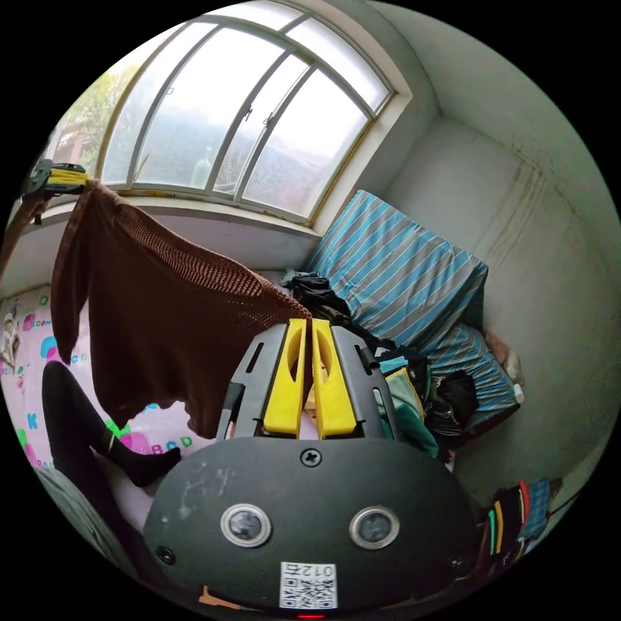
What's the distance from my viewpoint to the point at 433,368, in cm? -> 119.8
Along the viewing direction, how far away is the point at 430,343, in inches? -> 48.7
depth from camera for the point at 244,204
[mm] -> 1334
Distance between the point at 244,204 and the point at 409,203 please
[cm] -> 175.2
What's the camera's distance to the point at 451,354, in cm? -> 112.8
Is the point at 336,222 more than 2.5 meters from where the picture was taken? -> no
